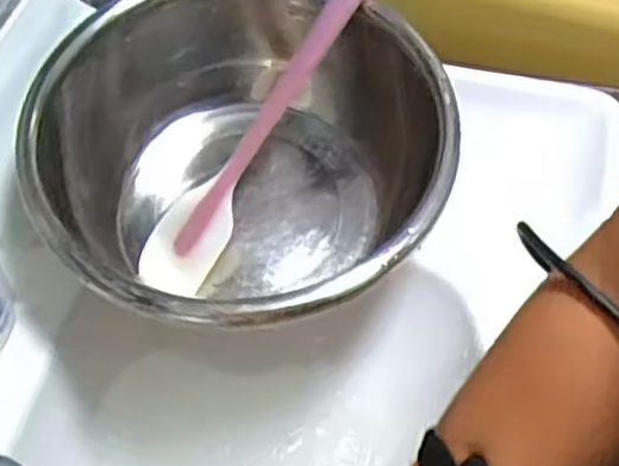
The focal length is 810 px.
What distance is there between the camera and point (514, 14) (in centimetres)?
65.6

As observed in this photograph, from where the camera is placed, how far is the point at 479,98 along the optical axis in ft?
2.005

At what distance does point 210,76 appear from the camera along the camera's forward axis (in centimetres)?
55.9

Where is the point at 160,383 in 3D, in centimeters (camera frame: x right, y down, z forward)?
(-11.1, 11.2, 60.1)

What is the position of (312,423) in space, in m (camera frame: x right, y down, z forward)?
(0.002, 0.137, 0.582)

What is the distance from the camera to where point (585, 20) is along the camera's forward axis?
25.50 inches

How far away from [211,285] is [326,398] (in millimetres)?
118

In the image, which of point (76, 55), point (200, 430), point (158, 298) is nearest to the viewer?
point (158, 298)

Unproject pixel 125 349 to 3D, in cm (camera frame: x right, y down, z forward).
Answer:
(-13.9, 8.8, 60.8)

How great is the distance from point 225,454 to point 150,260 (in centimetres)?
14.7

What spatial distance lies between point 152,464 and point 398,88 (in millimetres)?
323

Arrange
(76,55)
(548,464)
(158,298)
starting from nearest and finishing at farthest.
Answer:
(548,464), (158,298), (76,55)

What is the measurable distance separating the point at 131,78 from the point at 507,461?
1.123 ft

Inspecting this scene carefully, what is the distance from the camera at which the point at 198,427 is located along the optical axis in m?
0.589

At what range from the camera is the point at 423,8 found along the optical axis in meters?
0.668

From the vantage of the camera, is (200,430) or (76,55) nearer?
(76,55)

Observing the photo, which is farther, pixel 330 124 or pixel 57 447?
pixel 330 124

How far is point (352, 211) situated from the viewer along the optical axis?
0.601 m

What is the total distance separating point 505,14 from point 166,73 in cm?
28.8

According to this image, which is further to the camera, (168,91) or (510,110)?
(510,110)

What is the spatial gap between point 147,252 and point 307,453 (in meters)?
0.182

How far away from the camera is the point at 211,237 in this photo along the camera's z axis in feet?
1.810
